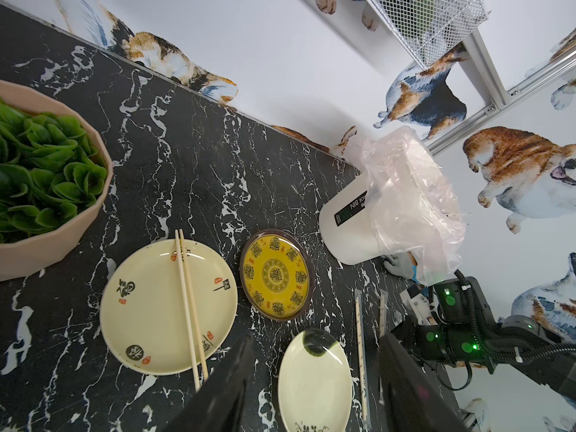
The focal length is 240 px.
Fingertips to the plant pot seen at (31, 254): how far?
Looks like 9.9 in.
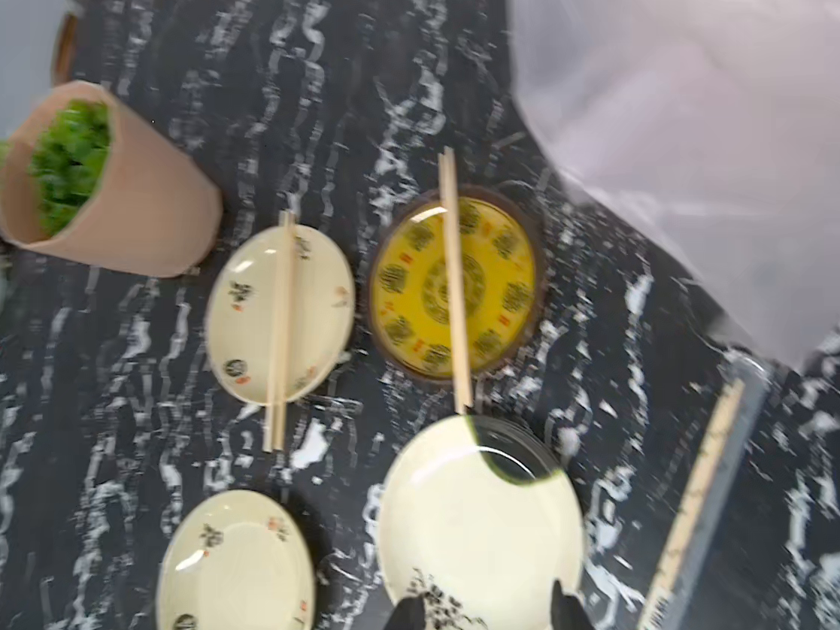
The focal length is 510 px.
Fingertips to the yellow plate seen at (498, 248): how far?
Looks like 12.6 in.
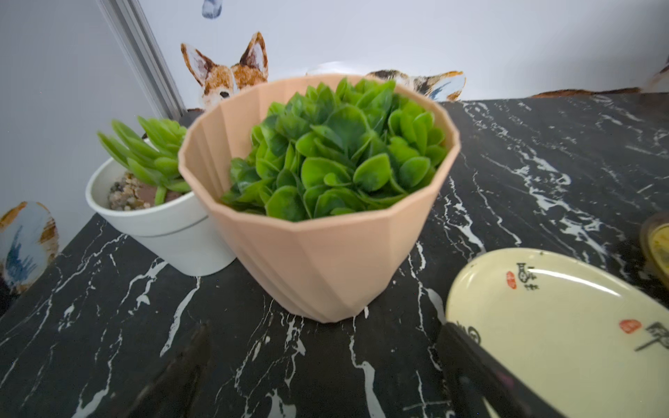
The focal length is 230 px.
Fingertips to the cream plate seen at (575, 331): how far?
Looks like 6.7 in.
